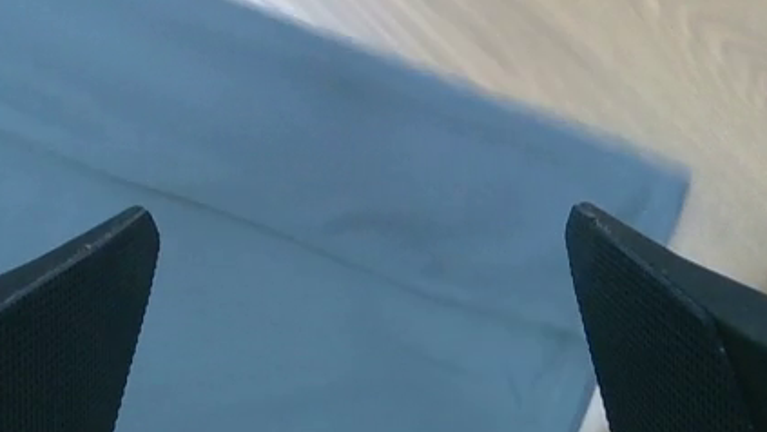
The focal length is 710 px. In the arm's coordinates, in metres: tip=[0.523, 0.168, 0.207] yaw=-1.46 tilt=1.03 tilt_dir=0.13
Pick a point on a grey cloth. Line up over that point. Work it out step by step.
Grey cloth: pixel (363, 373)
Where the gripper would land: (382, 233)
Error right in the picture: about -0.009 m
Error up in the picture: about -0.061 m
Picture right, in the arm's axes = (cos(yaw), sin(yaw)) = (cos(-1.46), sin(-1.46)) = (0.111, -0.994)
Picture up, in the arm's axes = (-sin(yaw), cos(yaw)) = (0.994, 0.111)
Move = error right * picture right + error up * picture up = -0.009 * (0.111, -0.994) + (-0.061) * (0.994, 0.111) = (-0.062, 0.002) m
Goal = tip + move = (0.523, 0.168) + (-0.062, 0.002) = (0.461, 0.170) m
Distance to move = sqrt((-0.062)^2 + 0.002^2) = 0.062 m
Lined up already (within 0.02 m)? 0.062 >= 0.02, so no
